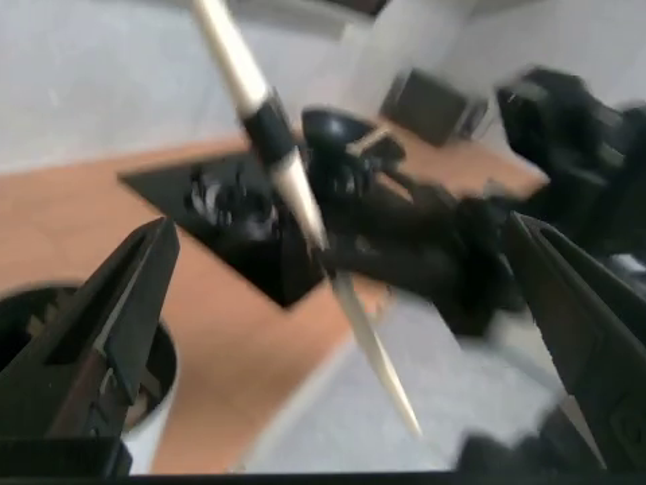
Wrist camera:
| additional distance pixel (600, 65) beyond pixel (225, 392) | 148.5 cm. |
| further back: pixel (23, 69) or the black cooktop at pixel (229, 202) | The black cooktop at pixel (229, 202). |
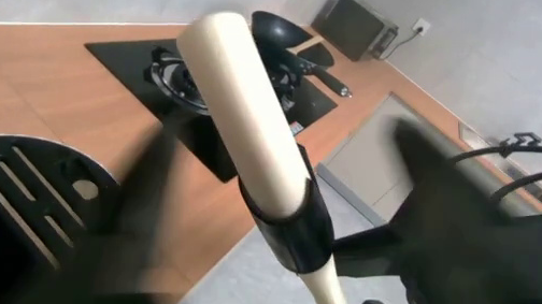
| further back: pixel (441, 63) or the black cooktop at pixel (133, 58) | Pixel (441, 63). |
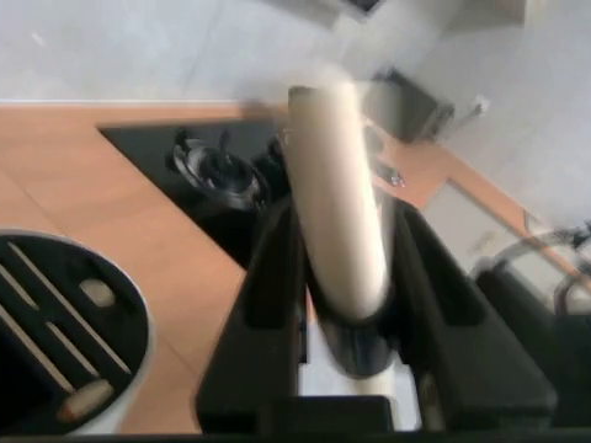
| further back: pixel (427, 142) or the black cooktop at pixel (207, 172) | Pixel (427, 142). |
